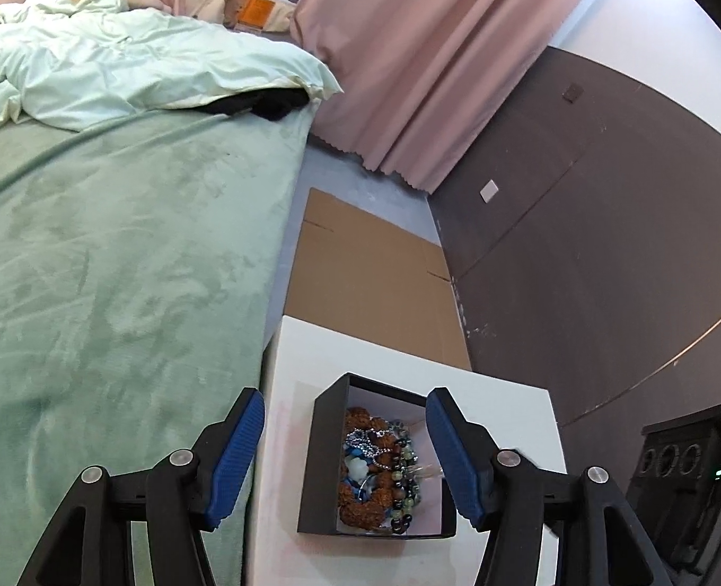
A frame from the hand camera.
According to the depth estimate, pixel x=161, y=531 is 0.045 m from the camera.
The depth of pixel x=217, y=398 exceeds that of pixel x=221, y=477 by 0.153 m.
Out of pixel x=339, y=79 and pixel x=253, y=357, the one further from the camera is pixel x=339, y=79.
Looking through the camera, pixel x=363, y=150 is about 1.508 m away.
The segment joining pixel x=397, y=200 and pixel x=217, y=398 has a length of 1.498 m.
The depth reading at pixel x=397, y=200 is 1.586 m.
